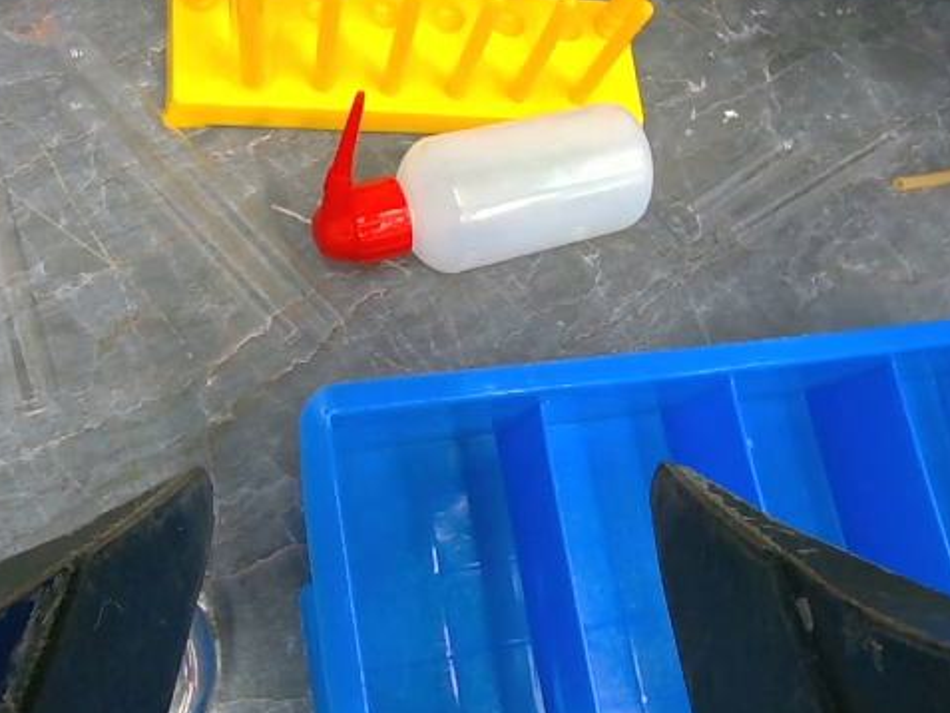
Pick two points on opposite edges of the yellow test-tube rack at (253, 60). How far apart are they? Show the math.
Physical span ~ 21.5 cm
Edge pixels: (170, 19), (650, 19)
Apparent span = 650 - 170 = 480 px
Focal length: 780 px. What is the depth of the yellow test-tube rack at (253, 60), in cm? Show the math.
Distance = focal length * physical span / apparent span = 780 * 21.5 / 480 = 34.9 cm
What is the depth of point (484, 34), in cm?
34.0
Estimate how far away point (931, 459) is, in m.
0.40
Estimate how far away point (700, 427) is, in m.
0.34
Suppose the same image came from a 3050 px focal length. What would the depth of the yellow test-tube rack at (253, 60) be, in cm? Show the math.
Distance = focal length * physical span / apparent span = 3050 * 21.5 / 480 = 136.6 cm
